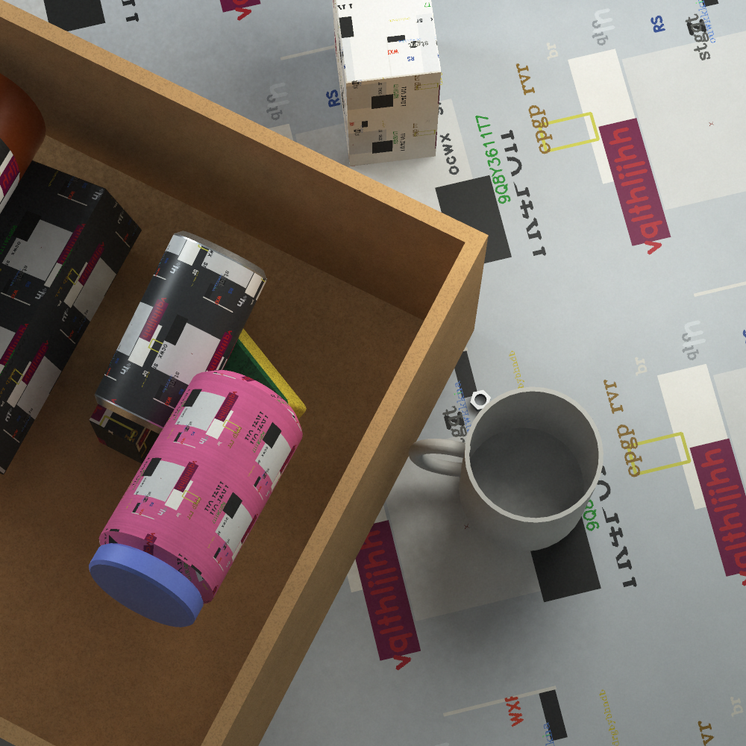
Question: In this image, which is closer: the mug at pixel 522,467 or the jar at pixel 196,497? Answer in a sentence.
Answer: Comparing the mug at pixel 522,467 and the jar at pixel 196,497, the smaller distance from the camera belongs to the jar.

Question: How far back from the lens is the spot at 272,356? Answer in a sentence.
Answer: The camera sees the spot at 272,356 at a depth of 1.53 metres.

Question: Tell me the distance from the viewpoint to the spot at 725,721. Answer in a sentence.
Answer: From the viewpoint of this photo, the spot at 725,721 is 1.47 metres away.

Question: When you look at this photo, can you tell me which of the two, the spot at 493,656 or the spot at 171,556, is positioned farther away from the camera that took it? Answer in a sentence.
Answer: Between the spot at 493,656 and the spot at 171,556, the object deeper in the scene is the spot at 493,656.

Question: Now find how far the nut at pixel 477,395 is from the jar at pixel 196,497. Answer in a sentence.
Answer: A straight line from the jar at pixel 196,497 to the nut at pixel 477,395 would be 0.31 metres long.

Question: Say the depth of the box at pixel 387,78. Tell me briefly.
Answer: The box at pixel 387,78 sits 1.42 metres from the camera.

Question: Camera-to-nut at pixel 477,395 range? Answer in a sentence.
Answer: The nut at pixel 477,395 appears at a camera distance of 1.52 metres.

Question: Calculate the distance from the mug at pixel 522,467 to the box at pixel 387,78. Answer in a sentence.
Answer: Measured in 3D, the distance from the mug at pixel 522,467 to the box at pixel 387,78 is 0.29 metres.

